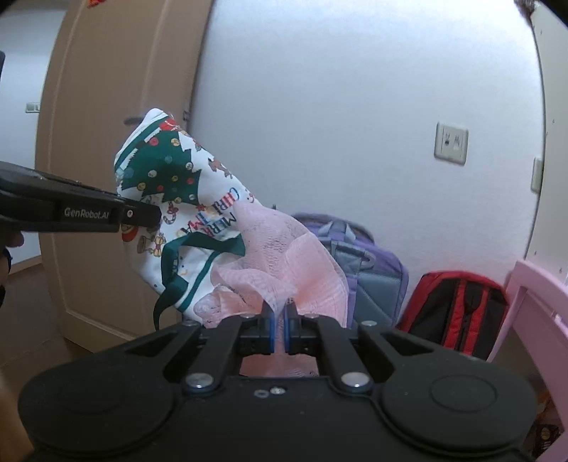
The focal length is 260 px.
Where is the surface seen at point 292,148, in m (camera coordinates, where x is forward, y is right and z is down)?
(0.648, 0.033, -0.243)

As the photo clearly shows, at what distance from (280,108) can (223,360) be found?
0.684m

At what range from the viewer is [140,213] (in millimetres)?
173

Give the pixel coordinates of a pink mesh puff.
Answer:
[284, 267]

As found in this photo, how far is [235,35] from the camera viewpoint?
60.8 centimetres

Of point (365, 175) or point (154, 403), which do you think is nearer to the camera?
point (154, 403)

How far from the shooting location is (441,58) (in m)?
0.443

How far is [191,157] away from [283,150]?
501mm

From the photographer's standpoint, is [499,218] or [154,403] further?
[499,218]

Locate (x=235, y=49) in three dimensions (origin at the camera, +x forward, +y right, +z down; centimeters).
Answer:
(62.1, -13.0, -56.9)

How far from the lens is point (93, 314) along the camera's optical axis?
2.918 ft

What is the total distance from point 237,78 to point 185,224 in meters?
0.627

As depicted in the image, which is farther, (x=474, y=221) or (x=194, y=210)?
(x=474, y=221)

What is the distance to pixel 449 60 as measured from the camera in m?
0.436

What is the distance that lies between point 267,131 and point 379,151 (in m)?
0.294

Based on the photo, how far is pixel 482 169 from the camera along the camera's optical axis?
1.574 ft

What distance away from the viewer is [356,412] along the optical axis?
4.6 cm

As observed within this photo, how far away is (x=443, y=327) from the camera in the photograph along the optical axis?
512 mm
